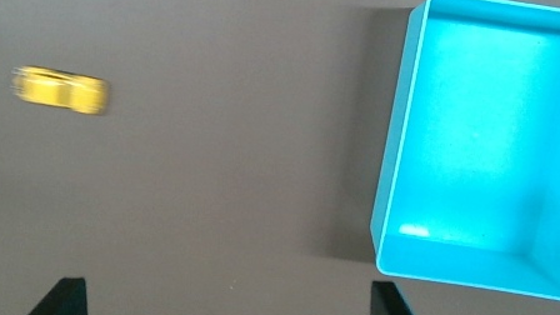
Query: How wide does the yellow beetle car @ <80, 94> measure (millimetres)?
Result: about 45 mm
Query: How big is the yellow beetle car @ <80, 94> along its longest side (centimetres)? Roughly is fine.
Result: about 13 cm
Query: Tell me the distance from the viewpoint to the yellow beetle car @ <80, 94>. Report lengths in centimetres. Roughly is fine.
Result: about 63 cm
